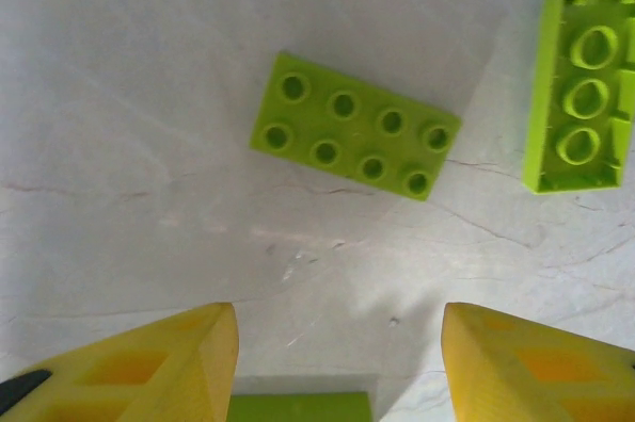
Relative to the flipped lime brick at (x=587, y=92), does the gripper go toward or away from it when sliding slightly left in the camera's view?
Answer: away from
Suppose the flipped lime brick at (x=587, y=92) is to be moved into the studs-up lime brick at (x=355, y=140)'s column of the photo. Is the needed shift toward the left?
Answer: yes
